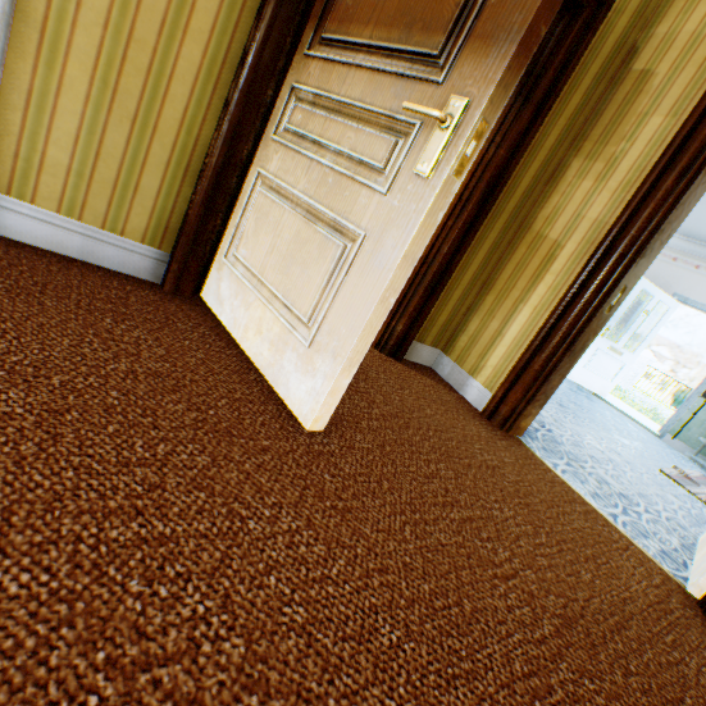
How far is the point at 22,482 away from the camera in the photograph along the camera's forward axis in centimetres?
84

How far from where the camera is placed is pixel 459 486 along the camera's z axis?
5.66ft

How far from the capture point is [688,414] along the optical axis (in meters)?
6.66

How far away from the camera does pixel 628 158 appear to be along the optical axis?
2510mm

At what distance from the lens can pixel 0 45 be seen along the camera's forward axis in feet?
4.82

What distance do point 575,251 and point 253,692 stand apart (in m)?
2.82

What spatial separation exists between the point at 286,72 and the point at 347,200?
85 centimetres

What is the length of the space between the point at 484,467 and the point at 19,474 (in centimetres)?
184

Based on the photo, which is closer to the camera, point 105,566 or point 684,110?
point 105,566

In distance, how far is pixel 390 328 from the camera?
9.71ft

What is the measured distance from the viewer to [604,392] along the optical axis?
7775mm

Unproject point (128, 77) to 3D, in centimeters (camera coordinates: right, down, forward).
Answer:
(-87, -107, 171)

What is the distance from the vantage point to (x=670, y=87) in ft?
7.92

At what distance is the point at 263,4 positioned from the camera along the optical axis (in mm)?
1741

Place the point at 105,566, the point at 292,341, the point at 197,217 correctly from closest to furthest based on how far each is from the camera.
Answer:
1. the point at 105,566
2. the point at 292,341
3. the point at 197,217

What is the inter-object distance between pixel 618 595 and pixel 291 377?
1568mm

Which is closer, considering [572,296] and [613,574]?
[613,574]

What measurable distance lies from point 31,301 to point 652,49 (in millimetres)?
3575

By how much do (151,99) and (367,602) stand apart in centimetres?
202

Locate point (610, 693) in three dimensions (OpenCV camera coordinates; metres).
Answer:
(0.71, 0.94, 1.05)

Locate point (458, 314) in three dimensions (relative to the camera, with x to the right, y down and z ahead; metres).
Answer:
(0.83, -0.29, 3.21)

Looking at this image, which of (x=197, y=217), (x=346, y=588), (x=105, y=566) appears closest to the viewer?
(x=105, y=566)

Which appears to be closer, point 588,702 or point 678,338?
point 588,702
